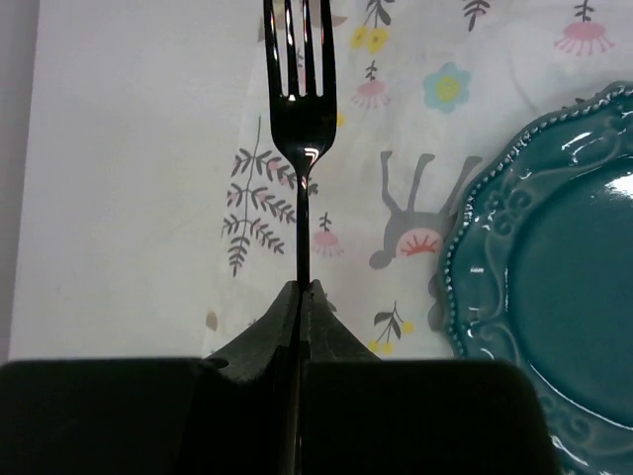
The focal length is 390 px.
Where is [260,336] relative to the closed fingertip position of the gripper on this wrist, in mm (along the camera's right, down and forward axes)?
(-8, 4, -57)

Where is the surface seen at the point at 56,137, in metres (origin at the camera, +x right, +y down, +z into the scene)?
(-0.260, -0.103, 0.384)

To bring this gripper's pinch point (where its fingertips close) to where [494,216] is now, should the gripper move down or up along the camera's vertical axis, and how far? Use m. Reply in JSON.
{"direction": "up", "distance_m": 0.032}

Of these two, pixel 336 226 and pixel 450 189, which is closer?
pixel 450 189

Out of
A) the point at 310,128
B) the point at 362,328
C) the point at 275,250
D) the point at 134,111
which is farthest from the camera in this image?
the point at 134,111

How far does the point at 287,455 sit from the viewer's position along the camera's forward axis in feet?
0.259

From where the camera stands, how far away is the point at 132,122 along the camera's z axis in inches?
13.28

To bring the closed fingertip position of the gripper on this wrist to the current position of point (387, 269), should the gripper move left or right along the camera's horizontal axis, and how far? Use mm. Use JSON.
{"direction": "right", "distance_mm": 48}

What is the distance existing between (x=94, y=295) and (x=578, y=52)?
0.417 meters

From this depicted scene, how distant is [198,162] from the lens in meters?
0.308

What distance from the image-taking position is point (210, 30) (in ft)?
0.972

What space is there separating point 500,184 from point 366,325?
11.7cm

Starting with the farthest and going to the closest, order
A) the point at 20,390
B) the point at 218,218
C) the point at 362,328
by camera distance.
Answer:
1. the point at 218,218
2. the point at 362,328
3. the point at 20,390

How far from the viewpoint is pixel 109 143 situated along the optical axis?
0.351 metres

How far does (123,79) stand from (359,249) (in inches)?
10.28

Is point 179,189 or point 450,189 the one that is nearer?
point 450,189

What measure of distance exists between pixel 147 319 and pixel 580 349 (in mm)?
321

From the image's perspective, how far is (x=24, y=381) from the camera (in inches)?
1.29

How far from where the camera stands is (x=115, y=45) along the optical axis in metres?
0.342

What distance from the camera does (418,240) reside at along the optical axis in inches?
9.23

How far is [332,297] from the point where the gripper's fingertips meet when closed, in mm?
117

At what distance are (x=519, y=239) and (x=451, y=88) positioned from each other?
0.093m

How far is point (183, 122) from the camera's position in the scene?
31.2 cm

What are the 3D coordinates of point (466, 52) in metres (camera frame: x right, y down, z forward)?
(0.083, -0.105, 0.218)

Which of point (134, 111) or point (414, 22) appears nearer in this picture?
point (414, 22)

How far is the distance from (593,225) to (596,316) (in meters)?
0.046

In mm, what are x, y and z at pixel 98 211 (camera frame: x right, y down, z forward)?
(-206, -27, 363)
